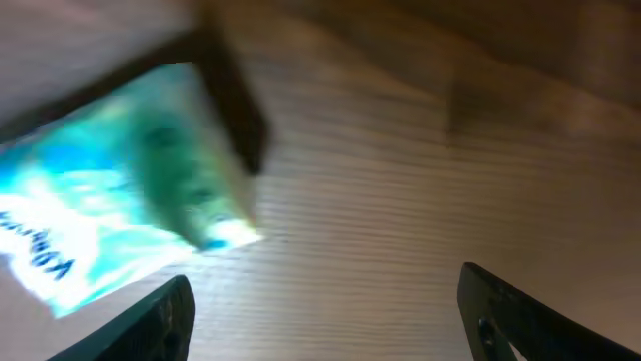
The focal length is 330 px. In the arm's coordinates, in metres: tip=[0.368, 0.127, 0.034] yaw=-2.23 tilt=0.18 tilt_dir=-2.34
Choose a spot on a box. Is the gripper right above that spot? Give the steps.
Box: at (232, 100)
Going straight down, the gripper lands at: (298, 218)
Gap right in the picture: about -0.021 m
Gap up in the picture: about 0.050 m
Picture right, in the arm's axes = (cos(yaw), sin(yaw)) = (cos(-2.23), sin(-2.23)) = (-0.612, -0.790)
Picture up, in the arm's axes = (-sin(yaw), cos(yaw)) = (0.790, -0.612)
Move = gap right * picture right + gap up * picture up = -0.021 * (-0.612, -0.790) + 0.050 * (0.790, -0.612) = (0.052, -0.014) m
New position = tip + move = (0.368, 0.127) + (0.052, -0.014) = (0.420, 0.113) m
Length of the move = sqrt(0.052^2 + (-0.014)^2) = 0.054 m
Lined up (within 0.02 m)? 0.054 >= 0.02, so no
